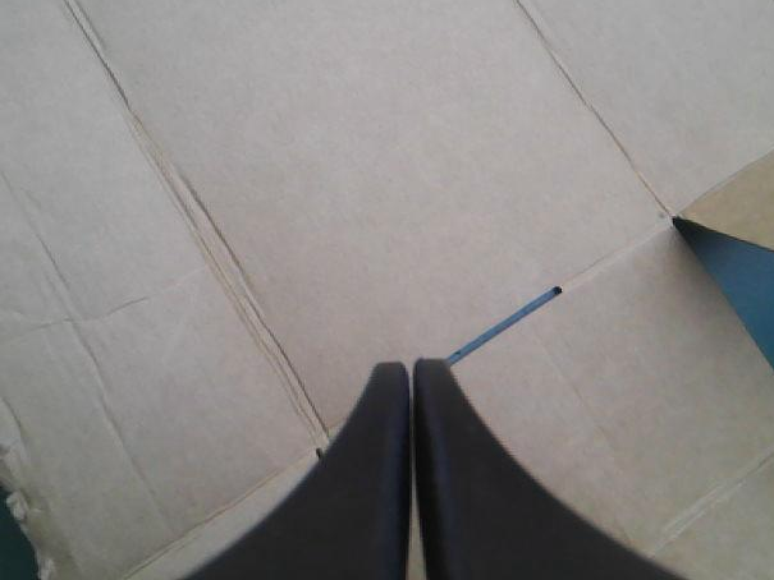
**Suppose the thin slit seen at 505,325 gets flicked horizontally so it crosses the whole picture before leaving. Does it go right or left?**
left

**Within the frame, could more equal-width items be lined up side by side to the left of the thin slit seen at 505,325 than to its right?**
yes

